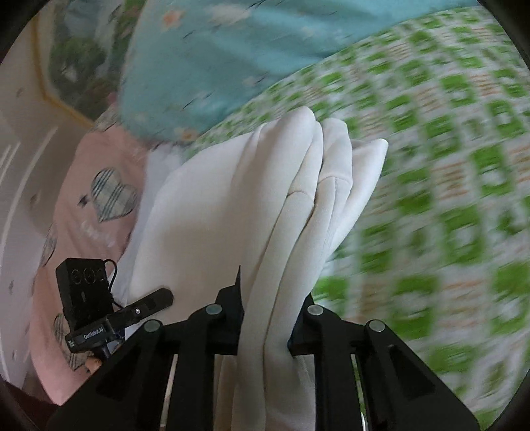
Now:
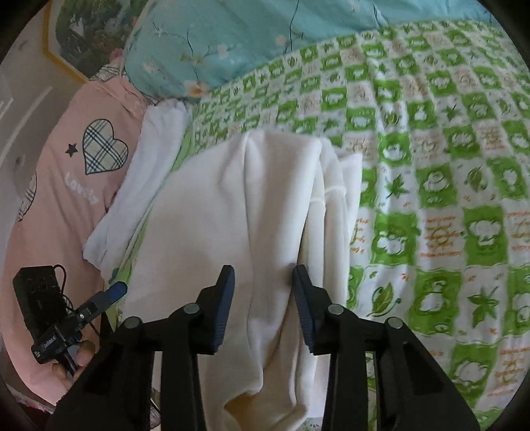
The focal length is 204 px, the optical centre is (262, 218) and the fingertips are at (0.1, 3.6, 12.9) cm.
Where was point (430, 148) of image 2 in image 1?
[380, 202]
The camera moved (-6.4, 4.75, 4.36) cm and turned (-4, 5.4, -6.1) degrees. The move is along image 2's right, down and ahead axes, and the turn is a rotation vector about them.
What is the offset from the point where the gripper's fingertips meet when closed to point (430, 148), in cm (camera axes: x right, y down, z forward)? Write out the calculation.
Same point in image 1: (380, 202)
Lens distortion: too large to triangulate
Depth by eye ~ 13.9 cm
Right of the camera ~ 16.3 cm
Down from the camera ~ -6.8 cm
From the fingertips = (right, down, depth) - fingertips = (16.3, -6.8, 13.9) - (0.1, 3.6, 12.9) = (16.2, -10.4, 1.0) cm
Between the fingers? no
